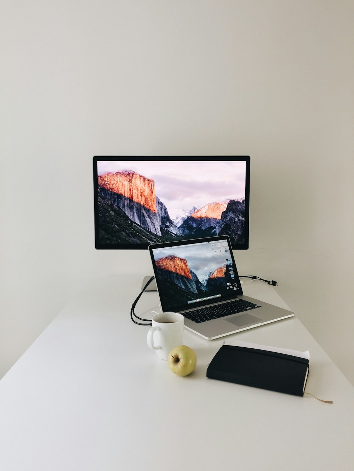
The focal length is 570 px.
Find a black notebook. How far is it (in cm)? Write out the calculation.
Location: (260, 369)
Edges: (211, 361), (306, 376)
Span in the image = sqrt((306 - 211)**2 + (376 - 361)**2) = 96 px
Actual span ~ 21.3 cm
Distance from the camera = focal length * actual span / span in the image = 570 * 21.3 / 96 = 126.5 cm
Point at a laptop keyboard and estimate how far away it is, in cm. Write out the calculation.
Location: (219, 310)
Edges: (185, 317), (260, 305)
Span in the image = sqrt((260 - 185)**2 + (317 - 305)**2) = 76 px
Actual span ~ 21.3 cm
Distance from the camera = focal length * actual span / span in the image = 570 * 21.3 / 76 = 159.8 cm
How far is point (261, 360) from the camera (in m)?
1.283
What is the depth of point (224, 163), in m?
1.863
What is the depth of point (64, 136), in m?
2.001
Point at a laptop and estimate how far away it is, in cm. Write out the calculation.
Location: (206, 288)
Edges: (150, 245), (262, 324)
Span in the image = sqrt((262 - 150)**2 + (324 - 245)**2) = 137 px
Actual span ~ 39.9 cm
Distance from the camera = focal length * actual span / span in the image = 570 * 39.9 / 137 = 166.0 cm
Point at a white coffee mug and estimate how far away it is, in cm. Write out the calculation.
Location: (165, 333)
Edges: (158, 356), (172, 312)
Span in the image = sqrt((172 - 158)**2 + (356 - 312)**2) = 46 px
Actual span ~ 10.9 cm
Distance from the camera = focal length * actual span / span in the image = 570 * 10.9 / 46 = 135.1 cm
